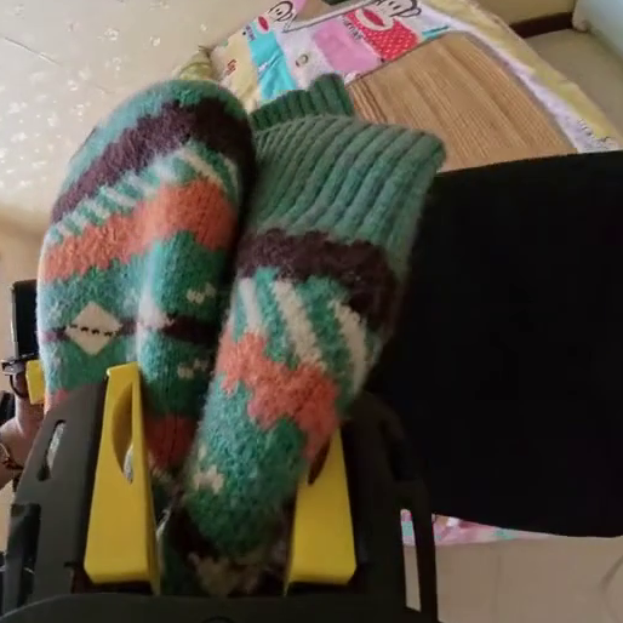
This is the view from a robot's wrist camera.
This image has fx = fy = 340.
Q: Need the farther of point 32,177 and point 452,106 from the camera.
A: point 32,177
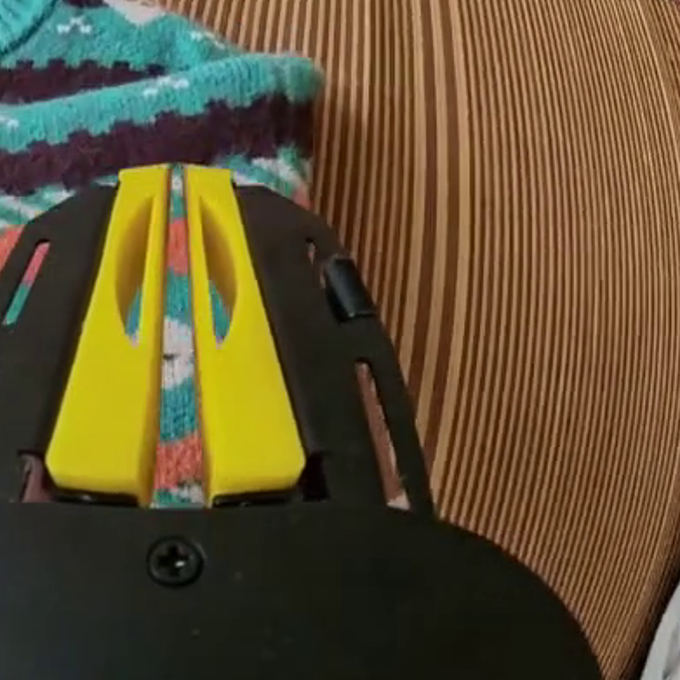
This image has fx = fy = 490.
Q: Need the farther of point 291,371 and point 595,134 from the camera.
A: point 595,134
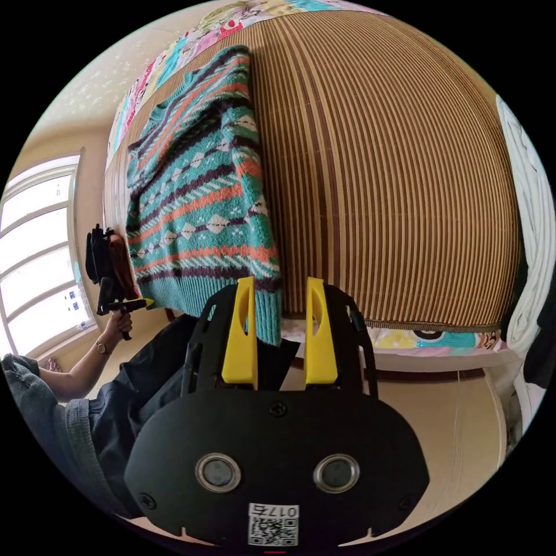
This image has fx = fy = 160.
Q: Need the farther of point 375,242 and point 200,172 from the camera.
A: point 200,172
